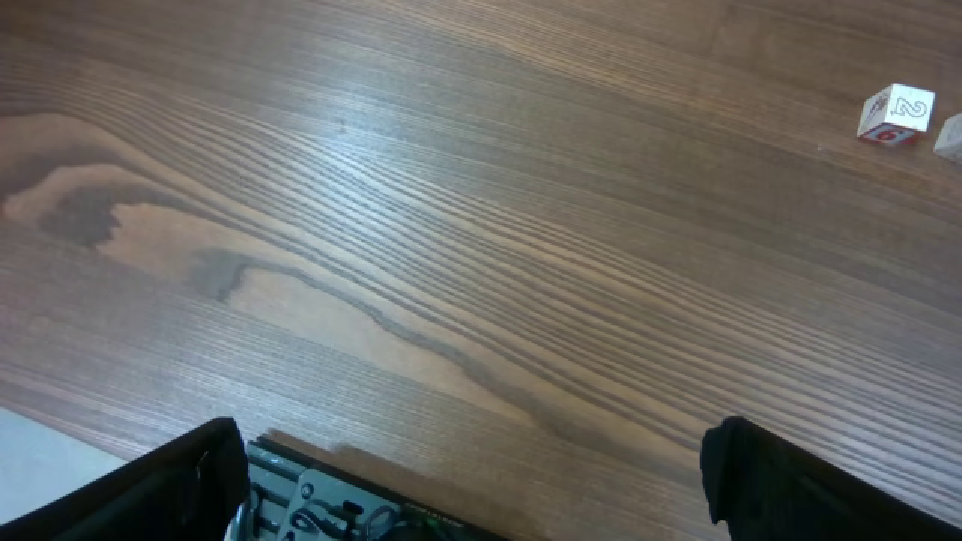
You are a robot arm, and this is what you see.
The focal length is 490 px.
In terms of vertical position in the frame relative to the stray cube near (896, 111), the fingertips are further down.
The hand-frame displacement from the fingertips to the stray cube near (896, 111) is 30 cm right, 2 cm up and 29 cm forward.
